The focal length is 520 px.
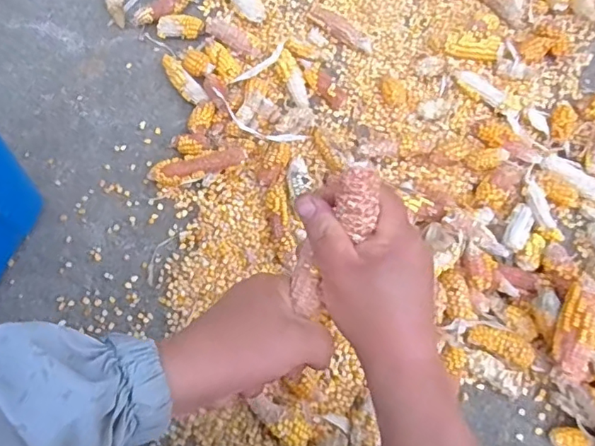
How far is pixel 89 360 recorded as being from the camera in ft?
0.872

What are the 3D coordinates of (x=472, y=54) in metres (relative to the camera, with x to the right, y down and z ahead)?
(0.275, -0.276, 0.893)

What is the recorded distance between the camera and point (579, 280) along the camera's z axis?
75.0cm

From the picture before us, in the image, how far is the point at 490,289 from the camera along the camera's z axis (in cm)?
75.8

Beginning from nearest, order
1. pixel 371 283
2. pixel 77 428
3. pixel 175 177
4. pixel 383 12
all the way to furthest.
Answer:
pixel 77 428 → pixel 371 283 → pixel 175 177 → pixel 383 12

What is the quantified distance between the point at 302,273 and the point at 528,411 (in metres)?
0.554

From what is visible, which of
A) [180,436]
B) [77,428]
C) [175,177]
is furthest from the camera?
[175,177]

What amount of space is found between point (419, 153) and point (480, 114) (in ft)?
0.450

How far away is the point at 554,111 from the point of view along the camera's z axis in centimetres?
89.3

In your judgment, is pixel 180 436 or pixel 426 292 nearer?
pixel 426 292

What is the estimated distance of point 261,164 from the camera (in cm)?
77.0

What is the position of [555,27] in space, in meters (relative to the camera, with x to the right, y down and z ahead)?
(0.418, -0.330, 0.940)

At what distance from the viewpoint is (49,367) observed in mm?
247

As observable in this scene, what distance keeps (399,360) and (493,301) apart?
0.504 meters

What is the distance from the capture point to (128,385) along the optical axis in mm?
267

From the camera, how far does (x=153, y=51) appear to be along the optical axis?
2.708 feet

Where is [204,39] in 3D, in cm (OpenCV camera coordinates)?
(-15.6, -30.4, 82.7)

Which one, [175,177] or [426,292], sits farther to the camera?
[175,177]

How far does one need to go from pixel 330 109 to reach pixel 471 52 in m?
0.251

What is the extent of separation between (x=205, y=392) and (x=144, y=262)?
0.457 meters

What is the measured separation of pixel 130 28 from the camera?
2.698 feet

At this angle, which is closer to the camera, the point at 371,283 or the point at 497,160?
the point at 371,283

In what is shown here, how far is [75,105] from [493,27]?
69.9 cm
